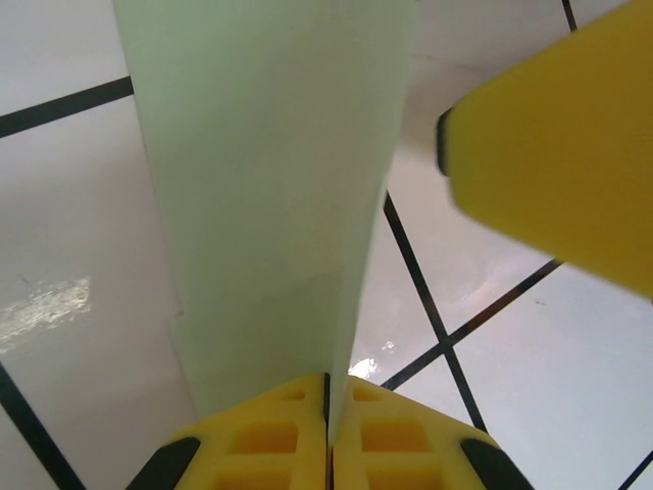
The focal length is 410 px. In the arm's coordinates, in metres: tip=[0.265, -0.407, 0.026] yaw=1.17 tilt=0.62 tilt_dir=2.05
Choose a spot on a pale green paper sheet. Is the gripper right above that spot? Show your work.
Pale green paper sheet: at (270, 99)
Going straight down, the gripper lands at: (305, 375)
Error right in the picture ≈ -0.011 m
Error up in the picture ≈ 0.071 m
Picture right, in the arm's axes = (cos(yaw), sin(yaw)) = (cos(1.17), sin(1.17)) = (0.390, 0.921)
Picture up, in the arm's axes = (-sin(yaw), cos(yaw)) = (-0.921, 0.390)
Move = error right · picture right + error up · picture up = -0.011 · (0.390, 0.921) + 0.071 · (-0.921, 0.390) = (-0.070, 0.018) m
New position = tip + move = (0.265, -0.407) + (-0.070, 0.018) = (0.195, -0.389) m
Distance to move = √((-0.070)² + 0.018²) = 0.072 m
Lined up (within 0.02 m)? 0.072 ≥ 0.02, so no
